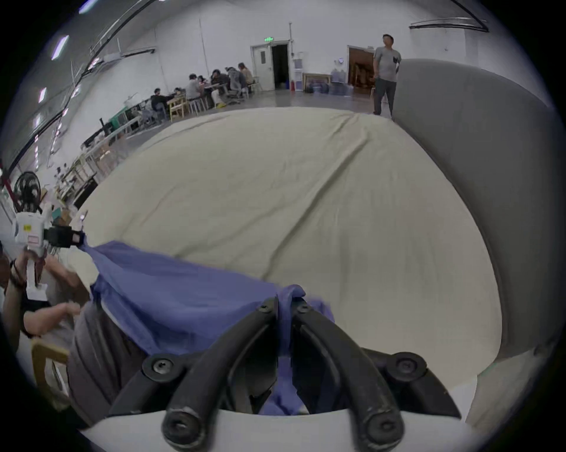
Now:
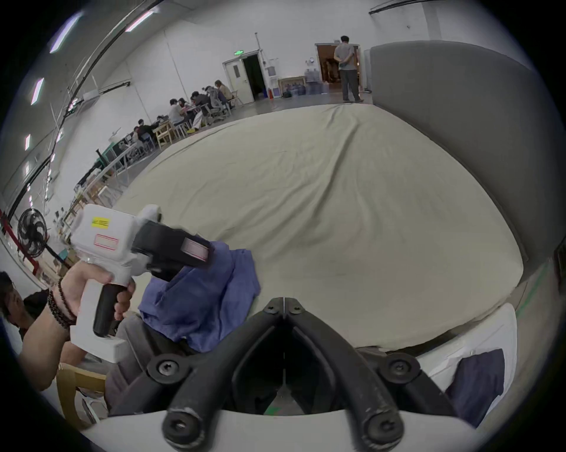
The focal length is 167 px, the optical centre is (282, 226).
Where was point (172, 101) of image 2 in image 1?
[191, 76]
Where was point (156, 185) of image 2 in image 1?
[146, 167]
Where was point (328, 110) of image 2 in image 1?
[340, 117]
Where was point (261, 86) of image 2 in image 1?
[285, 75]
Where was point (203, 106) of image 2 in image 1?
[222, 86]
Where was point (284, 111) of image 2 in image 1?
[297, 109]
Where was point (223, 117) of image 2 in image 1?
[239, 100]
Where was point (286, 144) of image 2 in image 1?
[280, 149]
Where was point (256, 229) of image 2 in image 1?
[213, 251]
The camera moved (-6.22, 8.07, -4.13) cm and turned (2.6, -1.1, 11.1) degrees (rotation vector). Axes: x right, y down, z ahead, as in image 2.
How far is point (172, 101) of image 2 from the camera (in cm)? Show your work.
Match in image 1: (191, 76)
Lens distortion: too large to triangulate
Depth by eye ~ 318.4 cm
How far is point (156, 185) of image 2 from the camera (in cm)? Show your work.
Match in image 1: (146, 167)
Lens distortion: too large to triangulate
Depth by eye ~ 70.0 cm
